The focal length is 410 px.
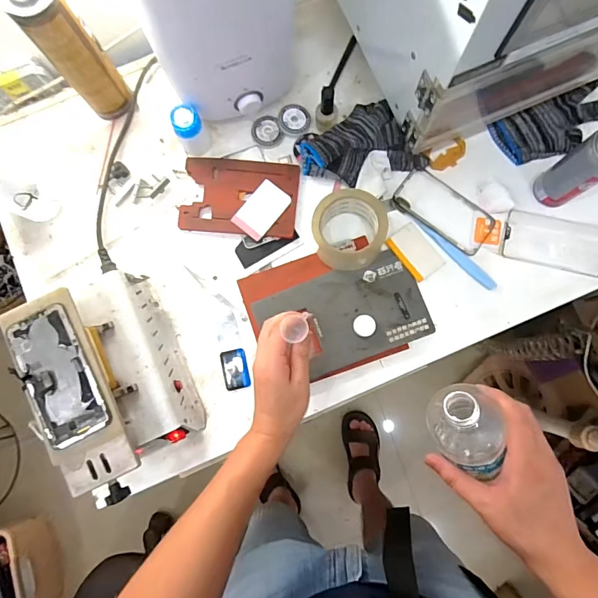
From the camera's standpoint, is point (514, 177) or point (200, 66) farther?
point (514, 177)

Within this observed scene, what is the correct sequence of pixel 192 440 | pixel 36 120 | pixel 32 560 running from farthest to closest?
pixel 32 560 → pixel 36 120 → pixel 192 440

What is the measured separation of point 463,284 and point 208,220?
370mm

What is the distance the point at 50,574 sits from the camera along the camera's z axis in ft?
3.788

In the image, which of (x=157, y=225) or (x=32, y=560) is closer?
(x=157, y=225)

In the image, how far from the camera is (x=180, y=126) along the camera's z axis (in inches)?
21.86

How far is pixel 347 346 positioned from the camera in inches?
22.08

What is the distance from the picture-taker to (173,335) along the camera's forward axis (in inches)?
22.82

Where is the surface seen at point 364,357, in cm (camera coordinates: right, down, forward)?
(8.7, 7.8, 55.3)

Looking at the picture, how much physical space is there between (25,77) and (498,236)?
2.315ft

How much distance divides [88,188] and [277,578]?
1.886ft

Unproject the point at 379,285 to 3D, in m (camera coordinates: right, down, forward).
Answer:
(0.111, -0.019, 0.570)

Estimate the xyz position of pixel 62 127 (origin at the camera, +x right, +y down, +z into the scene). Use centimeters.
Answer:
(-35.0, -25.3, 61.4)

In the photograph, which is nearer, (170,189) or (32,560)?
(170,189)

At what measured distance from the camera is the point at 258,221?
0.586 metres

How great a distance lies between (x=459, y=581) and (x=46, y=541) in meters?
1.144

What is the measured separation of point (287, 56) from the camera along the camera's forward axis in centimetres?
54.7

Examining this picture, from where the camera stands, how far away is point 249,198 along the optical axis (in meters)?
0.590

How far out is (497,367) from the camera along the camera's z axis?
4.043 ft

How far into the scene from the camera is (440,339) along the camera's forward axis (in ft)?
1.869

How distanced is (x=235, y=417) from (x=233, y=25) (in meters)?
0.478

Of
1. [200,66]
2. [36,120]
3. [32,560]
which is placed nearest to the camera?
[200,66]

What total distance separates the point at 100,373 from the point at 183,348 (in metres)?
0.155
